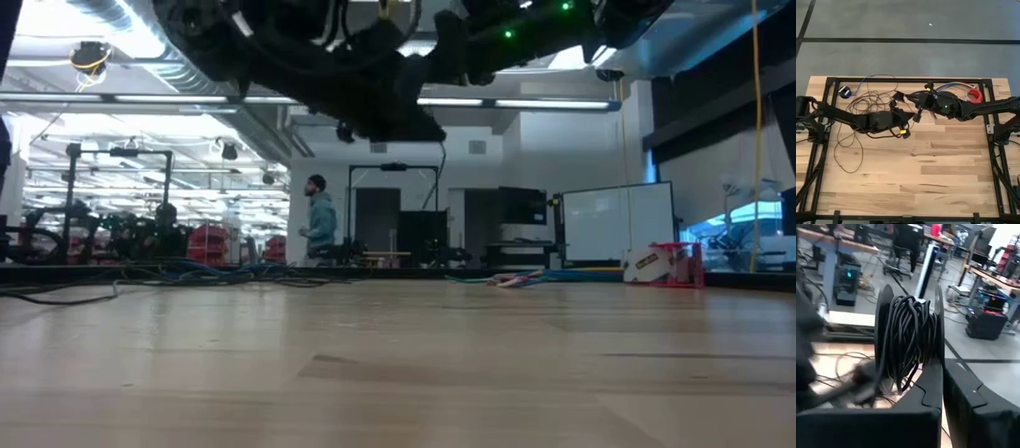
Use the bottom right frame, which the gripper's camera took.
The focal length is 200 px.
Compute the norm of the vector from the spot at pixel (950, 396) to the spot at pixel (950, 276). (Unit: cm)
501.6 centimeters

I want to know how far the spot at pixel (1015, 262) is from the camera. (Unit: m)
3.231 meters

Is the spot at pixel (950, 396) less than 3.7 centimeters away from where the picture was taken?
no

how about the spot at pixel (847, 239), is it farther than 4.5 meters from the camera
no

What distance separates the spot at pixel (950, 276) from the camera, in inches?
187.7 inches

